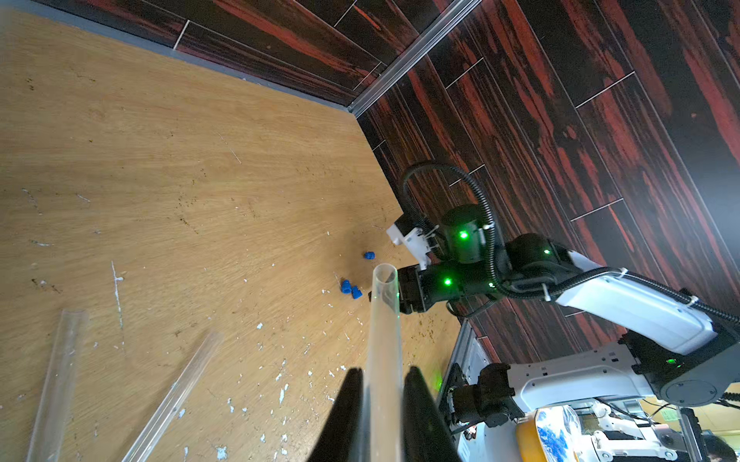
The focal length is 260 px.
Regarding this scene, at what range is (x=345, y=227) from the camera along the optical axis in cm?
54.5

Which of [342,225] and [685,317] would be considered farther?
[342,225]

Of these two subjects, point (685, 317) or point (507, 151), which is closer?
point (685, 317)

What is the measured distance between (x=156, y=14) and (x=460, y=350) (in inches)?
33.49

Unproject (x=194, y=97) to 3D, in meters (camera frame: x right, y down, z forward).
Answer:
(-0.272, -0.189, 0.381)

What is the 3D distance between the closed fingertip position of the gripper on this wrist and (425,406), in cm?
2.5

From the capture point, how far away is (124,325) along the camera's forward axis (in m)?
0.229

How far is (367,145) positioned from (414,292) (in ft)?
1.787

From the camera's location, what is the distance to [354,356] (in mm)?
423

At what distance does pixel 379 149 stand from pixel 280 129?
0.392m

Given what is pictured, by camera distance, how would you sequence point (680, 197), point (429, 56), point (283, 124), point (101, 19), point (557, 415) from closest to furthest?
point (101, 19) → point (283, 124) → point (680, 197) → point (429, 56) → point (557, 415)

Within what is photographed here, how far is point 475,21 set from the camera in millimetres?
648

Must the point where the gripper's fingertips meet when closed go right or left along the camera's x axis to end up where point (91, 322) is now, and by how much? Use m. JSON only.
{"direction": "left", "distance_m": 0.239}

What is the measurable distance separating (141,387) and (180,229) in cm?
15.0

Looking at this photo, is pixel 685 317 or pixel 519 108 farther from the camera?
pixel 519 108

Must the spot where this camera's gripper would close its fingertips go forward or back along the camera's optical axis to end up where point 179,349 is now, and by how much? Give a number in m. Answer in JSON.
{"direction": "forward", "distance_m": 0.157}

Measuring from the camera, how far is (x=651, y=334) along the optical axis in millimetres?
340

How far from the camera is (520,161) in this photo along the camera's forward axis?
67.3cm

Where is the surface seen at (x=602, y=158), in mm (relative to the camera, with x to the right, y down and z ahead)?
(517, -166, 601)

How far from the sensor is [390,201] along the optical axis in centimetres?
76.9

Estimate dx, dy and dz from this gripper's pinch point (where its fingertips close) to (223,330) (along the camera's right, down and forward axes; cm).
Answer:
(-17.4, 5.1, 19.5)

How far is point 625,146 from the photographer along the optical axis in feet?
1.897

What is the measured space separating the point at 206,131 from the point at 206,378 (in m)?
0.306

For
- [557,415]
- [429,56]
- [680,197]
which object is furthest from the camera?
[557,415]

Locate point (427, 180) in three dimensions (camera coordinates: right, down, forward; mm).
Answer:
(148, -153, 793)

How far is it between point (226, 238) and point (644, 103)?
0.833 m

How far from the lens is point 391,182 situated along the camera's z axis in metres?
0.847
